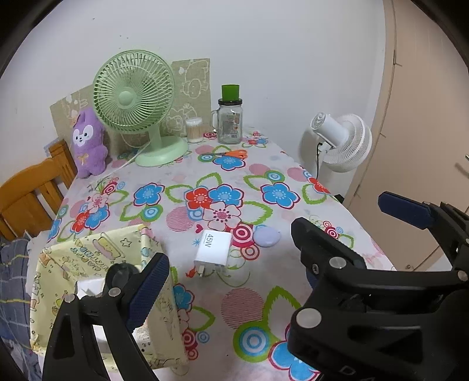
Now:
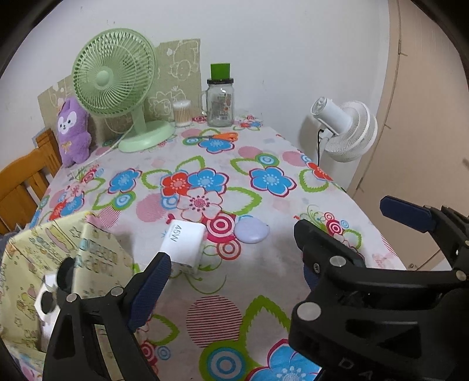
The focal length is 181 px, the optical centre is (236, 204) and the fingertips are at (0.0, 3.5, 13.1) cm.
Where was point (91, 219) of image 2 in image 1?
[146, 231]
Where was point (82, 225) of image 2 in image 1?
[136, 236]
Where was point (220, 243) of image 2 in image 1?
[243, 248]
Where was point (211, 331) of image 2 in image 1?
[241, 315]
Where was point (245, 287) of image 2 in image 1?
[264, 280]
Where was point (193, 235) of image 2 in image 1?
[223, 241]
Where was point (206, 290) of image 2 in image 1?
[234, 284]
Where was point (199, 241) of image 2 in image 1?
[228, 246]
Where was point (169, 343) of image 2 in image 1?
[207, 328]
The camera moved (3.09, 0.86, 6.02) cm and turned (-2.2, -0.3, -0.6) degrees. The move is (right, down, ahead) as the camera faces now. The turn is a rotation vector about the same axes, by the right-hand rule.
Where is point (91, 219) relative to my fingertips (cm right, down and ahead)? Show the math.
In image 1: (146, 231)
Lens distortion: too large to triangulate
Estimated depth ≈ 12.4 cm
Right of the camera ≈ -13.0 cm
Down from the camera ≈ 1.3 cm
From the fingertips = (right, down, depth) - fingertips = (-13.0, 1.3, 12.4) - (0.0, 3.5, 13.1) = (-13.0, -2.2, -0.7) cm
Between the fingers? no
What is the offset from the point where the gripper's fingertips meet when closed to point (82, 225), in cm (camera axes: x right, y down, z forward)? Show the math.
In image 1: (136, 236)
Lens distortion: too large to triangulate
Estimated depth ≈ 11.6 cm
Right of the camera ≈ -13.6 cm
Down from the camera ≈ 1.8 cm
From the fingertips = (right, down, depth) - fingertips = (-13.6, 1.8, 11.6) - (0.0, 3.5, 13.1) = (-13.6, -1.7, -1.5) cm
Between the fingers? no
